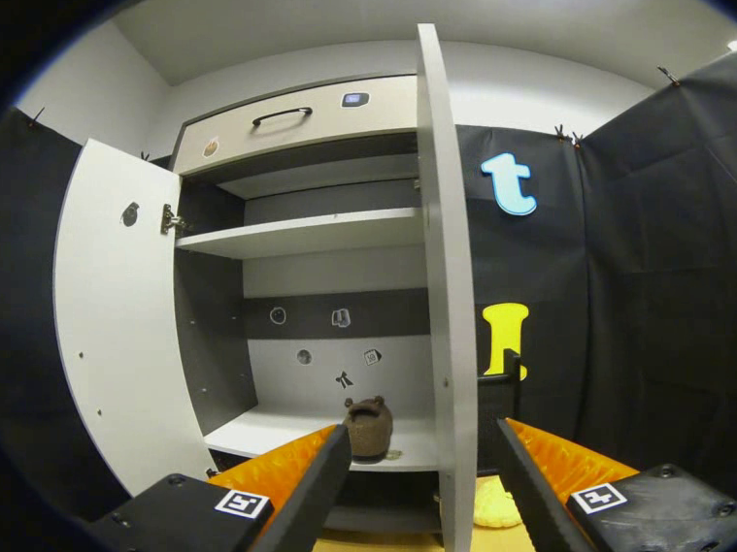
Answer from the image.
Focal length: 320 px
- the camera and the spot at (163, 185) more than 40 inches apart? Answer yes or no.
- No
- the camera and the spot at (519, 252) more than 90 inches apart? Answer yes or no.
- No
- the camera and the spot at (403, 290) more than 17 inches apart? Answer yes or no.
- Yes
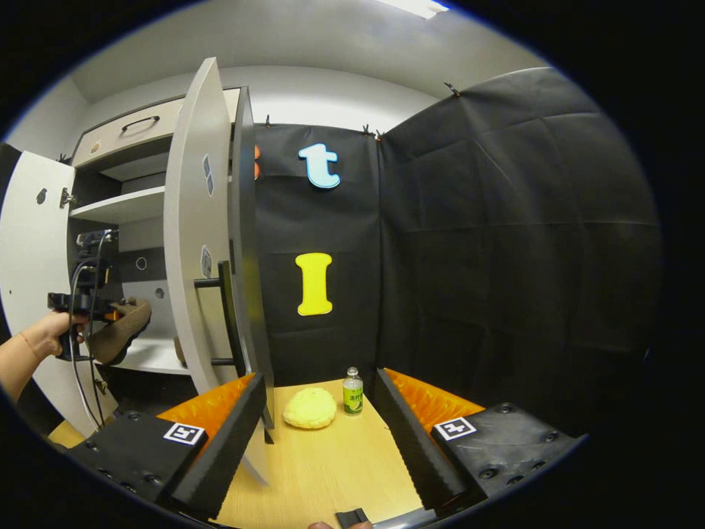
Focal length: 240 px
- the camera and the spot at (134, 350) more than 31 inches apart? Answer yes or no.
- No
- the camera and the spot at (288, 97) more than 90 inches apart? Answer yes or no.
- No
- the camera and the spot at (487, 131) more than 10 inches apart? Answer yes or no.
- Yes
